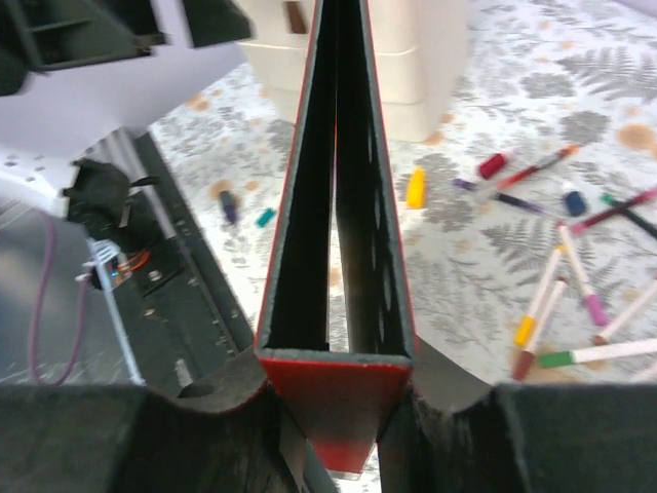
Question: Looking at this photo, is point <218, 329> or point <230, 74> farther from where the picture was taken?
Answer: point <230, 74>

Question: From point <565, 106>, how far is point <194, 40>?
Answer: about 0.481 m

Question: Estimate the camera's range to point <194, 40>.
Answer: about 0.356 m

Question: Estimate the distance that separates point <218, 329> and point <244, 379>.
Answer: about 0.519 m

Question: I'd like the distance from the camera to point <656, 68>.
Answer: about 0.567 m

Question: checking depth order, point <197, 87> or point <565, 106> nearer the camera?
Answer: point <565, 106>

